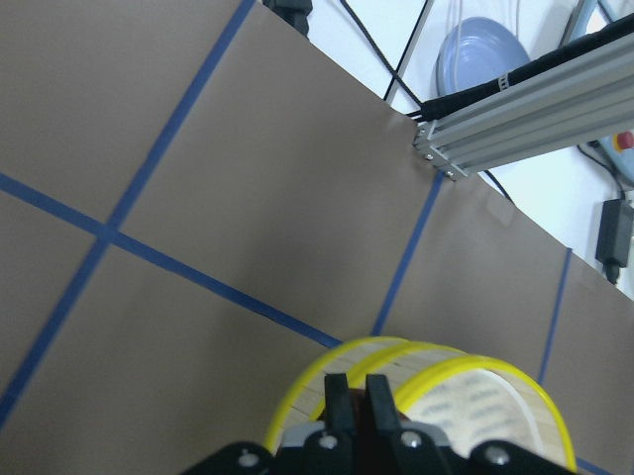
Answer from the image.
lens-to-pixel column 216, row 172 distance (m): 0.367
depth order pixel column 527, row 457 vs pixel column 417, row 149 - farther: pixel column 417, row 149
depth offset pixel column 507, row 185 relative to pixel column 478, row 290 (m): 0.139
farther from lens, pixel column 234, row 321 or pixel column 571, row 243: pixel column 571, row 243
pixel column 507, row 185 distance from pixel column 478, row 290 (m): 0.209
